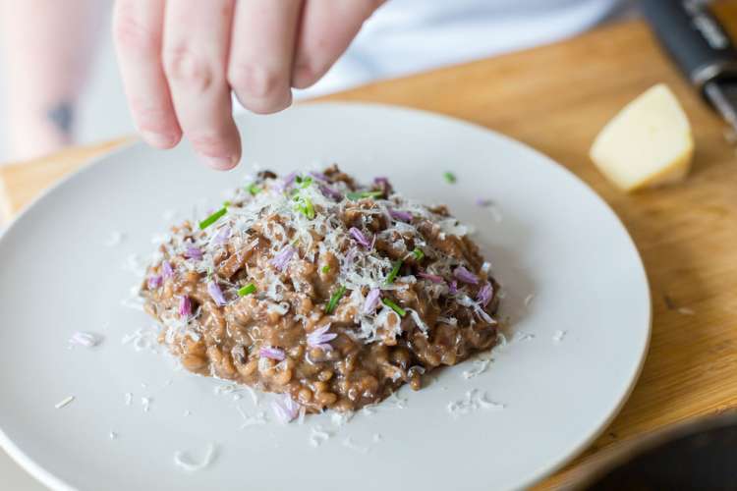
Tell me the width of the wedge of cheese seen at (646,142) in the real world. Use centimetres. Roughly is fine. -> The real-world width of the wedge of cheese seen at (646,142) is close to 4 centimetres.
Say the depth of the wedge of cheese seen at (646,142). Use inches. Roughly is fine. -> From the viewpoint of this photo, the wedge of cheese seen at (646,142) is 25 inches away.
